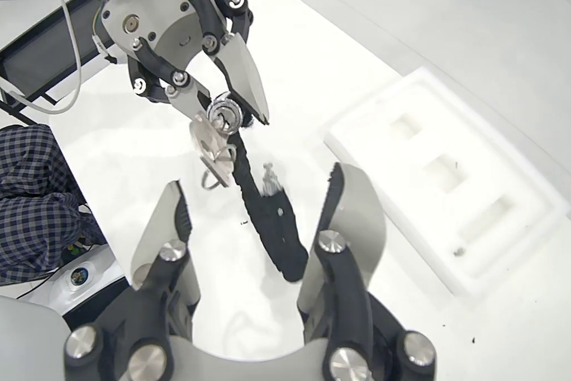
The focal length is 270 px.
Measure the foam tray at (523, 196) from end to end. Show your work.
Physical size ≈ 31.0 cm
Endpoints: (379, 94), (519, 260)
Size in pixels = √((519 − 379)² + (260 − 94)²) = 217 px
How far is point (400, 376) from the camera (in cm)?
6.0
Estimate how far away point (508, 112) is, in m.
1.02
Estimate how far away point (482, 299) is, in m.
0.35
